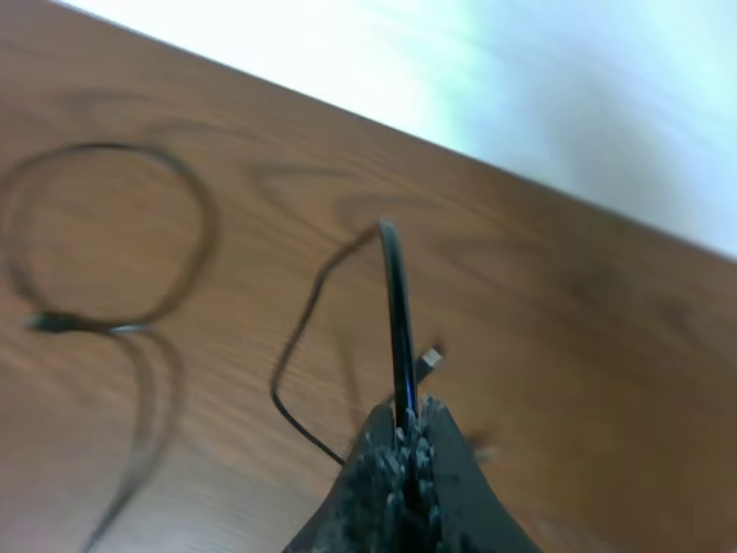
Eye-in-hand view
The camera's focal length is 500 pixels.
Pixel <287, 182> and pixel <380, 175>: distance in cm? Around 9.1 cm
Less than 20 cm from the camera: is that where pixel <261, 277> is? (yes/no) No
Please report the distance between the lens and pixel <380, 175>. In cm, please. Around 49.8 cm
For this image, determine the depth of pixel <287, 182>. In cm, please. Around 49.2 cm
